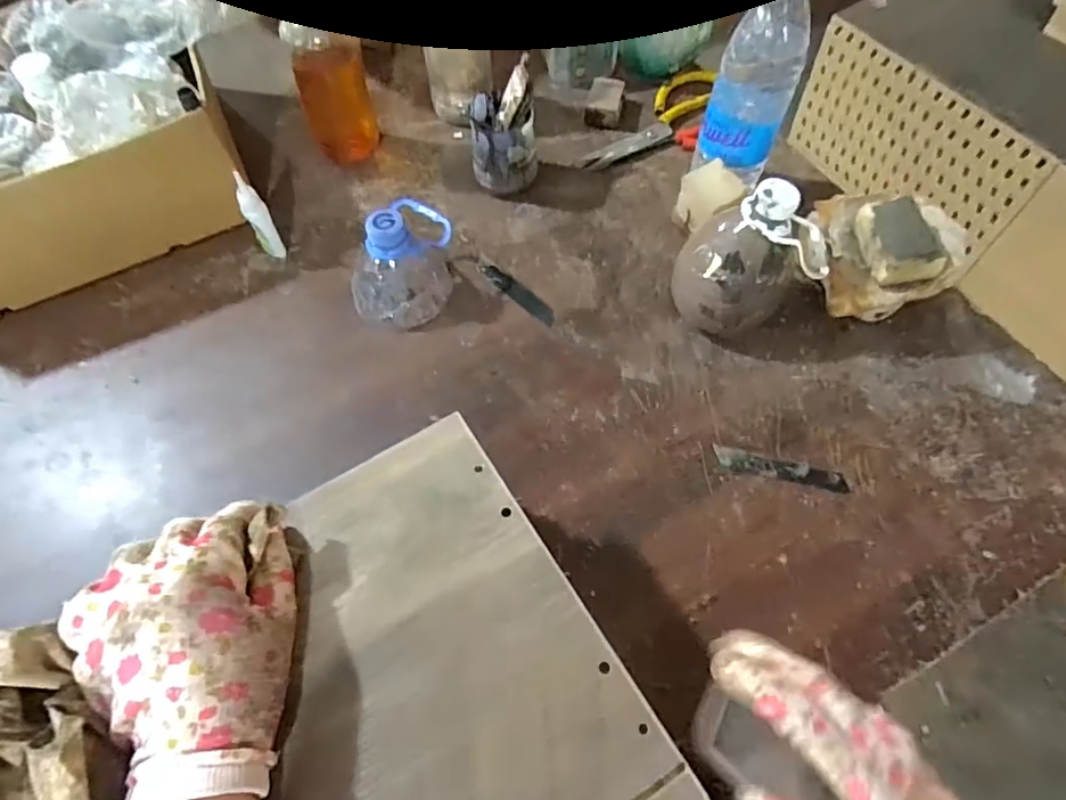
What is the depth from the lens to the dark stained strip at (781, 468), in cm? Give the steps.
Edge pixels: (716, 456), (847, 482)
Physical size parallel to the image plane ≈ 10.4 cm
Apparent size = √((847 − 716)² + (482 − 456)²) = 134 px
Focal length ≈ 630 px
Depth = focal length × physical size / apparent size = 630 × 10.4 / 134 = 48.9 cm
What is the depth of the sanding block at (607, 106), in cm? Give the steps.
Edge pixels: (603, 77), (603, 128)
Physical size parallel to the image plane ≈ 5.6 cm
Apparent size = 128 − 77 = 51 px
Depth = focal length × physical size / apparent size = 630 × 5.6 / 51 = 69.2 cm
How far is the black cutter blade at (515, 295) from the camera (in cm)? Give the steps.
Edge pixels: (481, 264), (554, 321)
Physical size parallel to the image plane ≈ 8.4 cm
Apparent size = √((554 − 481)² + (321 − 264)²) = 93 px
Depth = focal length × physical size / apparent size = 630 × 8.4 / 93 = 56.9 cm
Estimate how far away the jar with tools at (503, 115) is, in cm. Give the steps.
Edge pixels: (518, 60), (527, 188)
Physical size parallel to the image plane ≈ 12.4 cm
Apparent size = √((527 − 518)² + (188 − 60)²) = 128 px
Depth = focal length × physical size / apparent size = 630 × 12.4 / 128 = 61.0 cm
